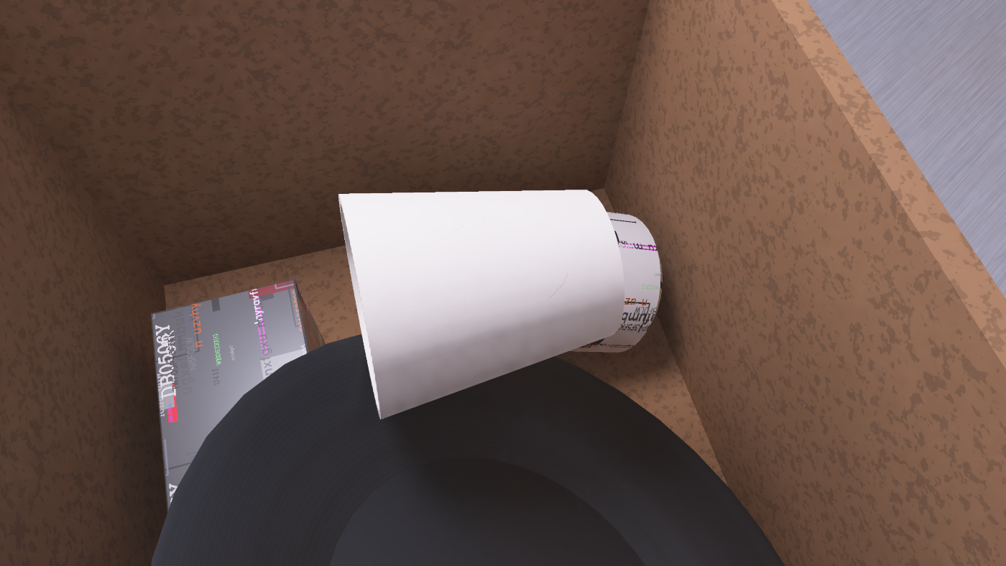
**I'd like the distance from the camera to point column 564, row 45.
1. 0.356 metres
2. 0.218 metres**
1

**Guess how far the cup at column 476, row 284 is from the lens.
1. 0.827 metres
2. 0.421 metres
3. 0.109 metres
4. 0.214 metres**
4

**I'd like the distance from the camera to point column 652, row 31.
1. 0.350 metres
2. 0.218 metres**
1

**Is point column 37, row 340 or point column 268, row 340 the nearer one?
1. point column 37, row 340
2. point column 268, row 340**
1

